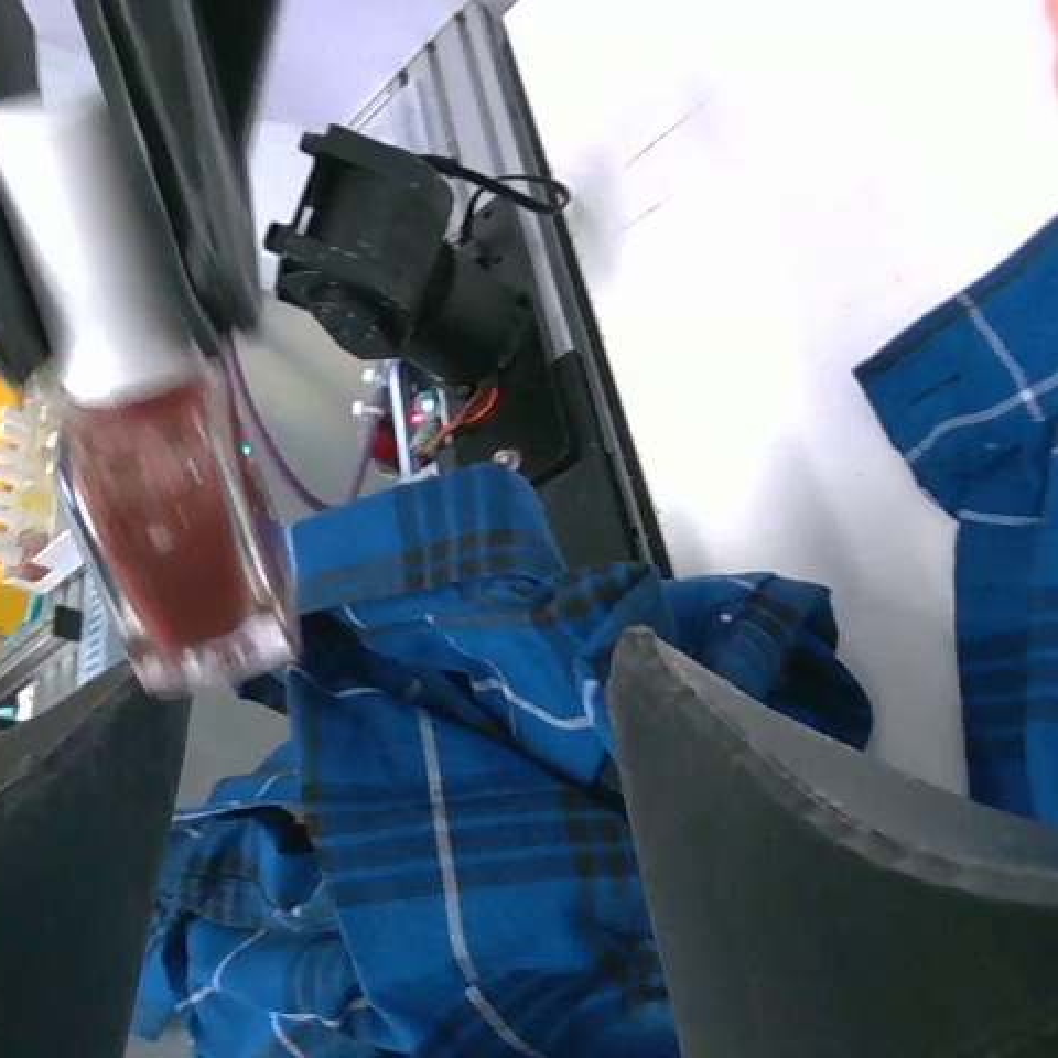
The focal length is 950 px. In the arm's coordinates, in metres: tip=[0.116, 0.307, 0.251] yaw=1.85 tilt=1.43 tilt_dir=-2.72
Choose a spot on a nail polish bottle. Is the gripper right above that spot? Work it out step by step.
Nail polish bottle: pixel (179, 530)
Where the gripper would land: (944, 841)
Error right in the picture ≈ 0.017 m (measured parallel to the ground, though from here the point appears left of the landing spot)
Error up in the picture ≈ -0.004 m
Picture right, in the arm's axes = (cos(yaw), sin(yaw)) = (cos(1.85), sin(1.85)) = (-0.276, 0.961)
Picture up, in the arm's axes = (-sin(yaw), cos(yaw)) = (-0.961, -0.276)
Move = error right × picture right + error up × picture up = 0.017 × (-0.276, 0.961) + (-0.004) × (-0.961, -0.276) = (-0.001, 0.017) m
New position = tip + move = (0.116, 0.307) + (-0.001, 0.017) = (0.115, 0.324) m
Length of the move = √((-0.001)² + 0.017²) = 0.017 m
Lined up (within 0.02 m)? 0.017 < 0.02, so yes
